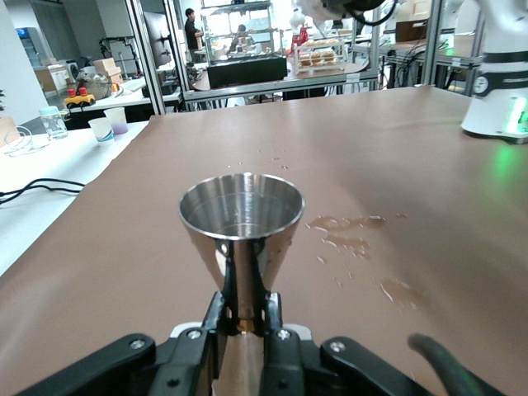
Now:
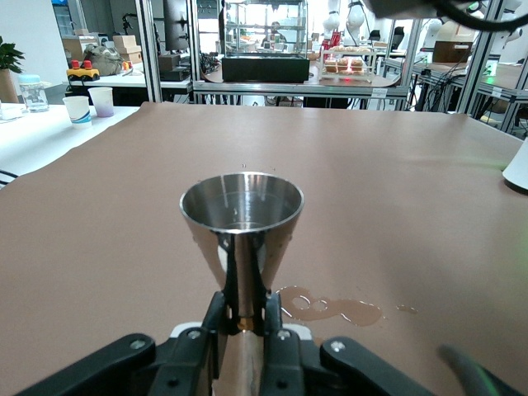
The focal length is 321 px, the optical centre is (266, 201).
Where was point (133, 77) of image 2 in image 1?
[125, 96]
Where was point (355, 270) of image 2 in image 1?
[363, 202]
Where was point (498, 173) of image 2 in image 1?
[459, 127]
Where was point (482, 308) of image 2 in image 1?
[451, 209]
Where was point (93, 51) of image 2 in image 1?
[85, 78]
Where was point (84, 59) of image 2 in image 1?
[78, 87]
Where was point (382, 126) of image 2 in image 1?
[361, 105]
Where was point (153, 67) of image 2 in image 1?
[155, 82]
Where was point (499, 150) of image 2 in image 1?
[460, 109]
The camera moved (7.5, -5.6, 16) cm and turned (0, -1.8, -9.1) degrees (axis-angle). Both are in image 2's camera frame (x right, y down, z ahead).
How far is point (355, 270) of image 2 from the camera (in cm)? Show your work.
Same point in image 1: (363, 202)
Lens distortion: small
Without the rotation = (363, 202) rotated by (0, 1.8, 9.1) degrees = (373, 218)
Disparity in y = 218 − 270 = -52 px
Pixels from centre = 218 − 201 = 17 px
Depth = (focal length × move down − pixels from centre × move ahead) ÷ disparity = (321 × (-5.6) − 17 × 16) ÷ (-52) = (-1797.6 − 272) ÷ (-52) = -2069.6 ÷ (-52) = 39.8 cm
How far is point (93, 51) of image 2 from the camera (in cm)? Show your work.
Same point in image 1: (85, 78)
Lens distortion: small
Without the rotation = (85, 78) rotated by (0, 1.8, 9.1) degrees = (119, 54)
Disparity in x = 119 − 93 = 26 px
Pixels from centre = 119 − 266 = -147 px
Depth = (focal length × move right − pixels from centre × move ahead) ÷ disparity = (321 × 7.5 − (-147) × 16) ÷ 26 = (2407.5 − (-2352)) ÷ 26 = 4759.5 ÷ 26 = 183.1 cm
